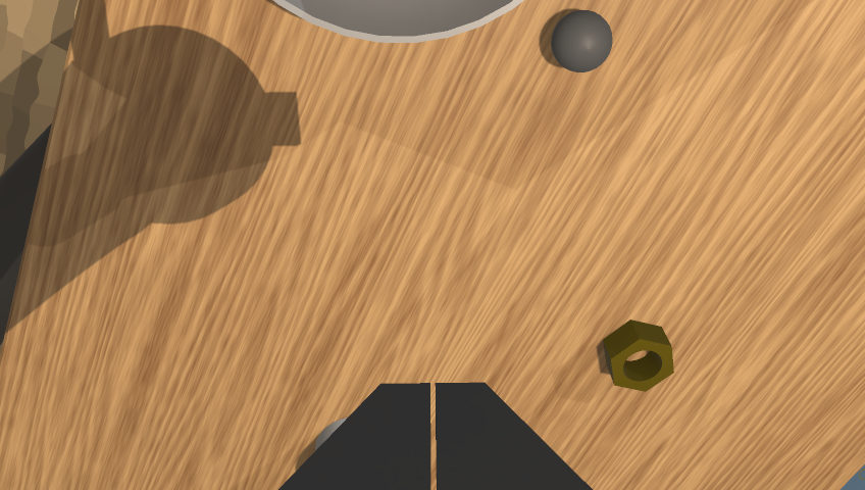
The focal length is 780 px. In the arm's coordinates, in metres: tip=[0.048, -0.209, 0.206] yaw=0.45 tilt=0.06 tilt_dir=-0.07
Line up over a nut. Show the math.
Nut: pixel (643, 366)
Spot straight below the gripper: above the image
Error right in the image ≈ 0.155 m
Error up in the image ≈ -0.250 m
Image right, in the arm's axes = (cos(yaw), sin(yaw)) = (cos(0.45), sin(0.45)) = (0.900, 0.435)
Image up, in the arm's axes = (-sin(yaw), cos(yaw)) = (-0.435, 0.900)
Move = error right · image right + error up · image up = 0.155 · (0.900, 0.435) + (-0.250) · (-0.435, 0.900) = (0.248, -0.158) m
Target = tip + move = (0.048, -0.209) + (0.248, -0.158) = (0.296, -0.367) m
Length of the move = √(0.248² + (-0.158)²) = 0.294 m
Lined up already (within 0.02 m)? 0.294 ≥ 0.02, so no
